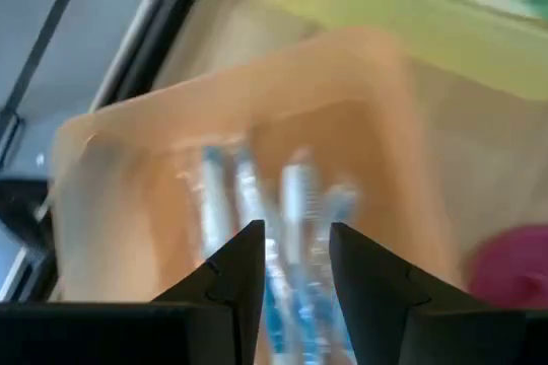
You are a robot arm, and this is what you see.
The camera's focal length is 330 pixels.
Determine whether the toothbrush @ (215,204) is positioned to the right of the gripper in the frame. no
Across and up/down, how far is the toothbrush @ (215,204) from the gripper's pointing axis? 4.3 centimeters left / 2.6 centimeters down
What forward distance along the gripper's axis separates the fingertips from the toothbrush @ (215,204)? 9.3 centimeters
